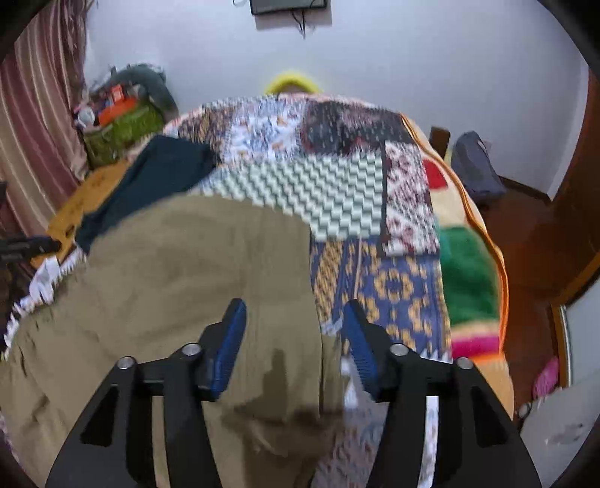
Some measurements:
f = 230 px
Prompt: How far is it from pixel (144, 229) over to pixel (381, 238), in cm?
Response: 29.6 centimetres

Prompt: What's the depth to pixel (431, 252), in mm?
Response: 232 millimetres

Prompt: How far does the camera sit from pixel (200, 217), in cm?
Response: 26.4 centimetres

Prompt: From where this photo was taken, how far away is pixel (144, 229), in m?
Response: 0.245 metres

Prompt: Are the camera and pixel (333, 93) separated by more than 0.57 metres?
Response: yes

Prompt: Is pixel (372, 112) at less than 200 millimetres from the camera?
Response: no

